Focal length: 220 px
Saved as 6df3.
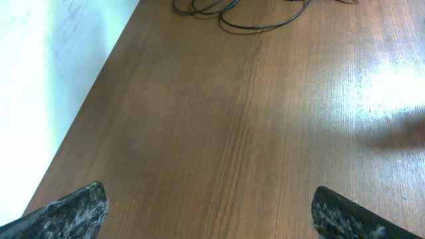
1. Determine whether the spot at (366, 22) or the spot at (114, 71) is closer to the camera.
The spot at (366, 22).
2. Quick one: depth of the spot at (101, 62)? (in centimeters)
About 58.7 cm.
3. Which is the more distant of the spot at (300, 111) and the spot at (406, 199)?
The spot at (300, 111).
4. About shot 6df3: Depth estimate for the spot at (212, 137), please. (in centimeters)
About 41.5 cm.
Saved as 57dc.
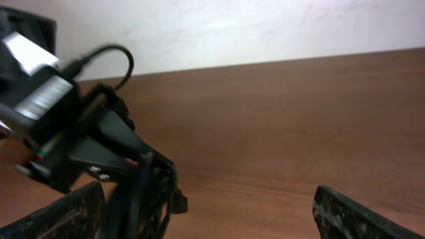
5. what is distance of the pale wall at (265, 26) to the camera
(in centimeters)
About 58.8 cm.
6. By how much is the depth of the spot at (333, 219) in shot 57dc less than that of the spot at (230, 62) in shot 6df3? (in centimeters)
41.1 cm.
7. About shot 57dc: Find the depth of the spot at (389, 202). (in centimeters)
About 34.8 cm.
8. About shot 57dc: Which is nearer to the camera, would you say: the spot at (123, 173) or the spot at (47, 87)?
The spot at (47, 87).
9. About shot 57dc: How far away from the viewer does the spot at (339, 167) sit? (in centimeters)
About 40.5 cm.
